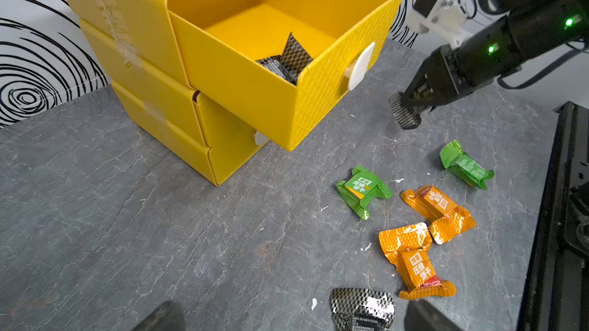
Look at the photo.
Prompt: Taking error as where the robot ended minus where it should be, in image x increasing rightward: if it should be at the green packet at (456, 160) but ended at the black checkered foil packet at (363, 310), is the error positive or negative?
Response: Negative.

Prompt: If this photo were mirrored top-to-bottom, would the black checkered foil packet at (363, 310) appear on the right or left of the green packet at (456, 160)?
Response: Left.

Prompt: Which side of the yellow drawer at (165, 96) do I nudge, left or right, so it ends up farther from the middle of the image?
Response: Right.

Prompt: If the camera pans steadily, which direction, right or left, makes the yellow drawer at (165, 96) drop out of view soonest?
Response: Right.

